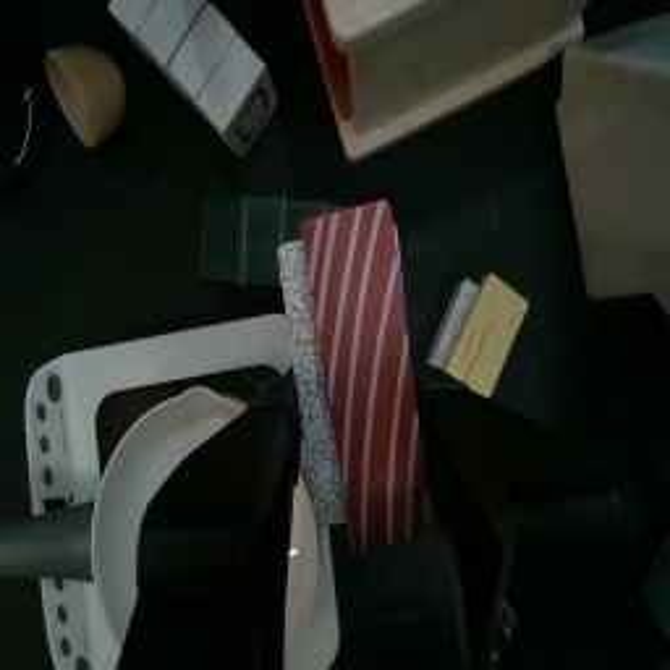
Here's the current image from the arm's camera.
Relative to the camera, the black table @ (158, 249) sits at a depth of 323 mm.
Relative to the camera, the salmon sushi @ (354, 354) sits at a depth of 119 mm.
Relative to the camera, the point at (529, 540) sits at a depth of 71 mm.
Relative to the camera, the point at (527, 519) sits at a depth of 71 mm.
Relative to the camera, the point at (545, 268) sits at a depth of 301 mm.
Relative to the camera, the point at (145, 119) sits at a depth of 332 mm.
